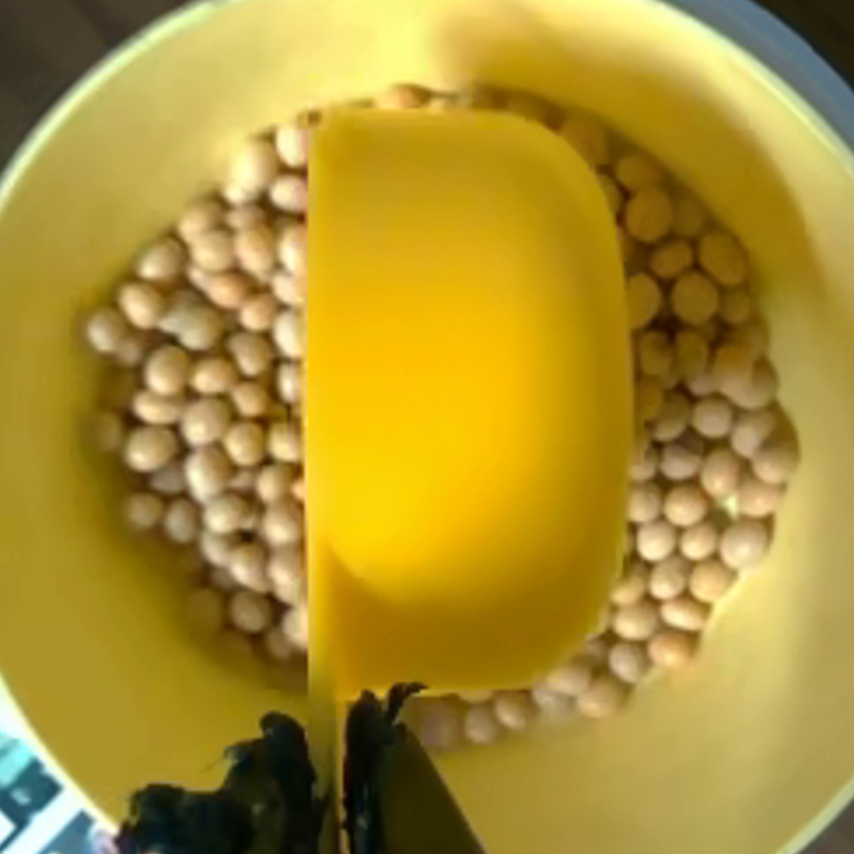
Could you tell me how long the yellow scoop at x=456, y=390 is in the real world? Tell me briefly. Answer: About 2.2 in, I think.
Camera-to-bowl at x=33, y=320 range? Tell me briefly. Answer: It's 5.9 in away.
